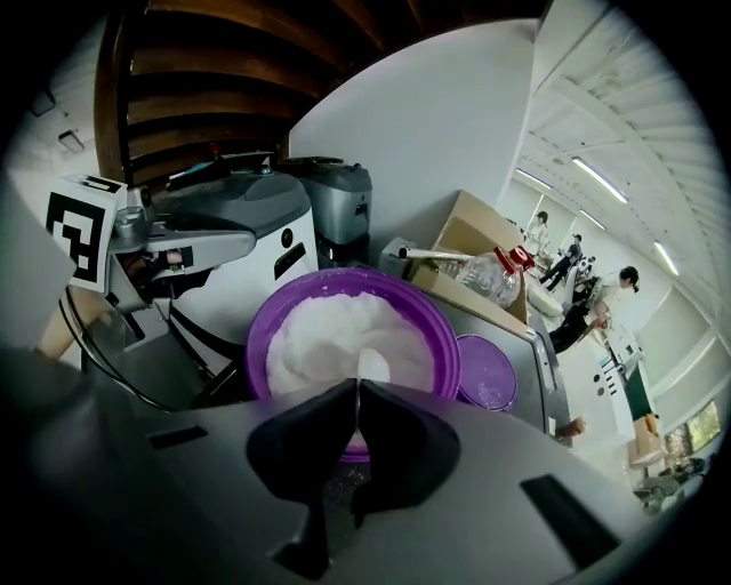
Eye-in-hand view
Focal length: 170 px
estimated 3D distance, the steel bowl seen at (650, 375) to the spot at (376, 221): not in frame
bowl pixel: (343, 320)
